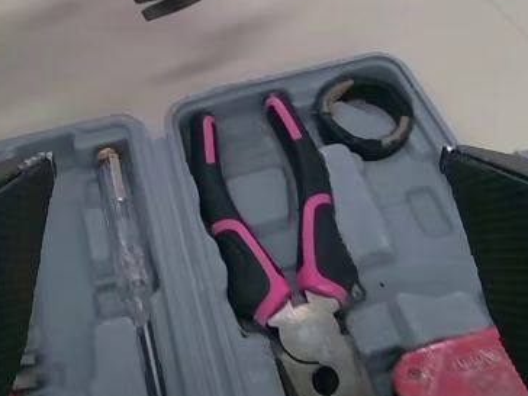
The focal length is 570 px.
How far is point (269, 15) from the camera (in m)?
0.340
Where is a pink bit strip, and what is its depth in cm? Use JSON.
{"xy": [280, 293], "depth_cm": 21.4}
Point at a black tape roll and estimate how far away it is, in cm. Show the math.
Position in the image: (351, 87)
Edge pixels: (318, 95), (408, 135)
Size in the image = sqrt((408 - 318)^2 + (135 - 95)^2) = 98 px
Physical size ≈ 4.5 cm
Distance = focal length * physical size / size in the image = 570 * 4.5 / 98 = 26.2 cm
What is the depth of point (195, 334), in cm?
21.3
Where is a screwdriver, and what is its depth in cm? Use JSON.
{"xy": [131, 267], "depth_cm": 23.3}
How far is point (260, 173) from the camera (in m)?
0.259
